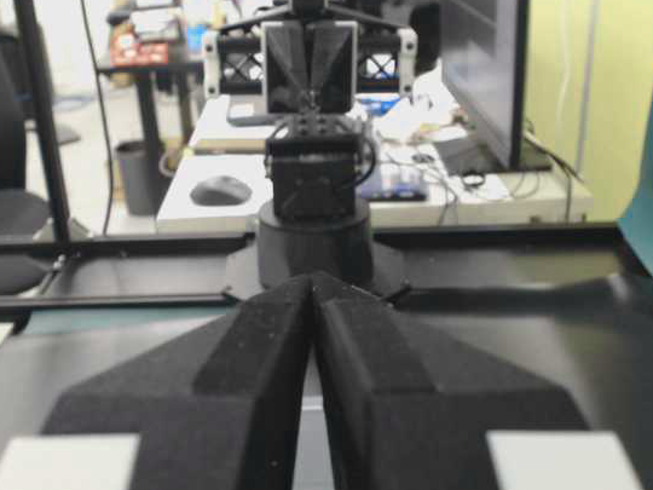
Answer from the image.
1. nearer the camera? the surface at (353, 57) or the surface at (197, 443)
The surface at (197, 443)
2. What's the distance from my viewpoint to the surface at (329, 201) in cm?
Approximately 67 cm
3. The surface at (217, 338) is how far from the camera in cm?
Approximately 11 cm
